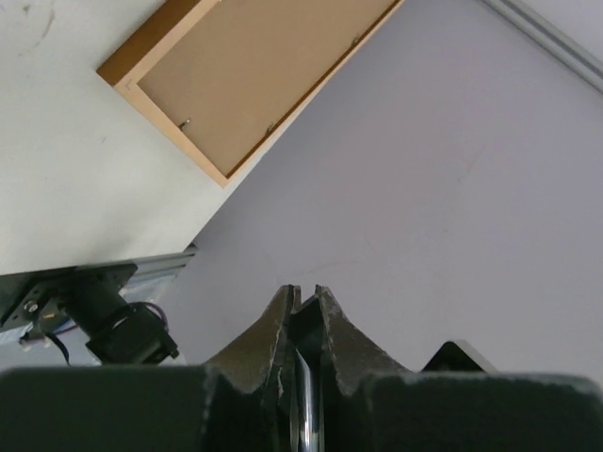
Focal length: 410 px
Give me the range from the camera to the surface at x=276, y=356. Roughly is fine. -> 7 cm
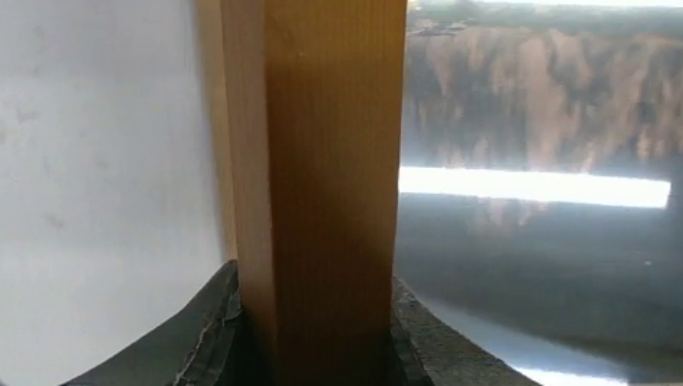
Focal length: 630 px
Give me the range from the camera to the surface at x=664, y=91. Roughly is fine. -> 21 cm
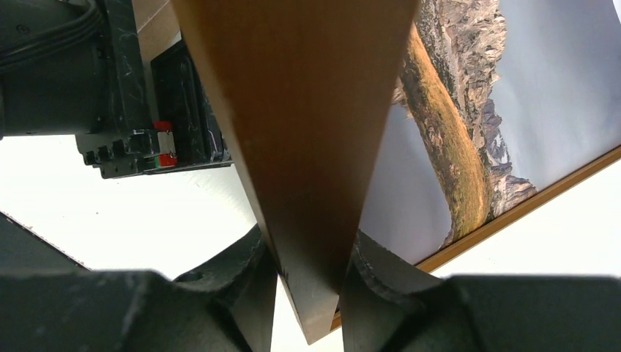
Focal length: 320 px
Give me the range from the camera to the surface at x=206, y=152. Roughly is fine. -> 15 cm
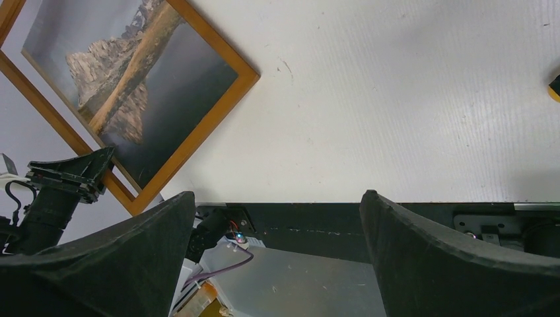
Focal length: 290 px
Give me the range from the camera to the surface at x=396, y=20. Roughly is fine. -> 31 cm
